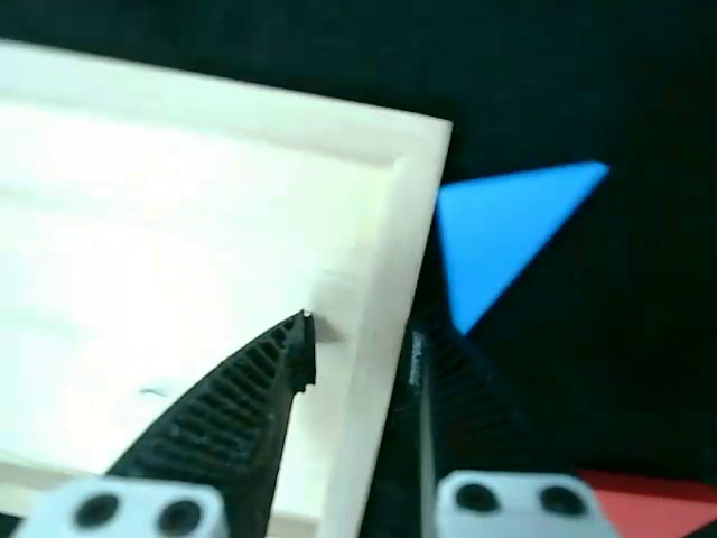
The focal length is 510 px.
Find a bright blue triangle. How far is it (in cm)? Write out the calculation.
Position in the image: (496, 221)
Opposite edges: (458, 183), (536, 252)
Size in pixels = sqrt((536 - 458)**2 + (252 - 183)**2) = 104 px
Real size ~ 2.3 cm
Depth = focal length * real size / size in pixels = 510 * 2.3 / 104 = 11.3 cm
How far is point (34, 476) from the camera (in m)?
0.144
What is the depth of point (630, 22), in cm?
10.5
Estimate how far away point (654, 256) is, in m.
0.117
